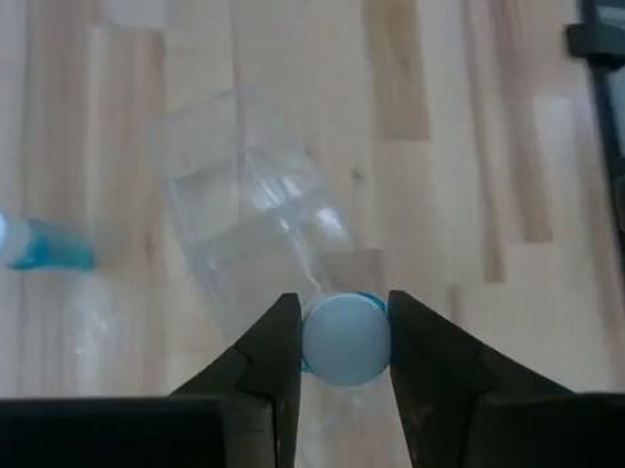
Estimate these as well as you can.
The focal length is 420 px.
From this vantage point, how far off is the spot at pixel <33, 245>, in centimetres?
17.0 centimetres
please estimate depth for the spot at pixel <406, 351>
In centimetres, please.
8.4 centimetres
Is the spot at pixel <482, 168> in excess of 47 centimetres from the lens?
no
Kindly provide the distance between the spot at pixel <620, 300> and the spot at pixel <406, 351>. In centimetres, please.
30.6 centimetres
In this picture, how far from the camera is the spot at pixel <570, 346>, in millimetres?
293 millimetres
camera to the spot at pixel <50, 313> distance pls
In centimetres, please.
23.0 centimetres
